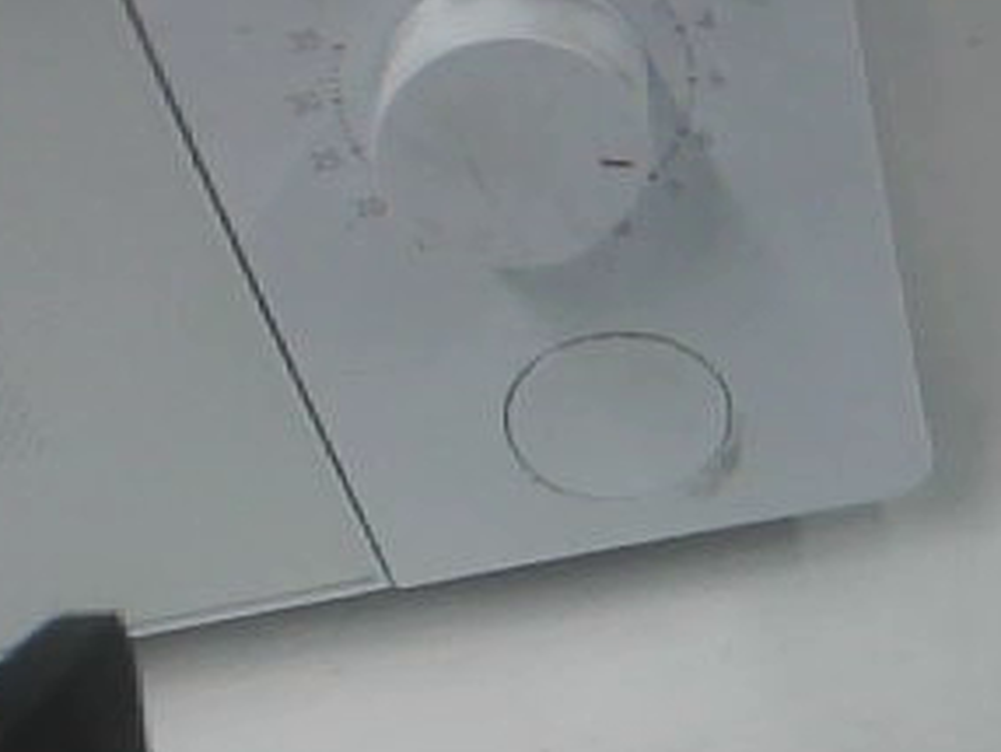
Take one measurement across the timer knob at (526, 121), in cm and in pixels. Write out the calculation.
Physical size ≈ 3.7 cm
Edges: (387, 71), (656, 169)
Size in pixels = sqrt((656 - 387)^2 + (169 - 71)^2) = 286 px
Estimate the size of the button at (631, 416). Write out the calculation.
Physical size ≈ 3.5 cm
Edges: (505, 416), (729, 416)
Size in pixels = 729 - 505 = 224 px
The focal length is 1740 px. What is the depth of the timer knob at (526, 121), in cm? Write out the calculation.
Depth = focal length * physical size / size in pixels = 1740 * 3.7 / 286 = 22.5 cm
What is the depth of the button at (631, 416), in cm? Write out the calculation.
Depth = focal length * physical size / size in pixels = 1740 * 3.5 / 224 = 27.2 cm
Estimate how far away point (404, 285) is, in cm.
25.9
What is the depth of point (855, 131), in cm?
24.3
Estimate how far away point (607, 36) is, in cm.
22.5
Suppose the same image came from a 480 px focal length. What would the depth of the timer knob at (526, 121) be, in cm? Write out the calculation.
Depth = focal length * physical size / size in pixels = 480 * 3.7 / 286 = 6.2 cm
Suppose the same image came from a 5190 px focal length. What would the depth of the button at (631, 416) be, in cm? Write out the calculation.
Depth = focal length * physical size / size in pixels = 5190 * 3.5 / 224 = 81.1 cm
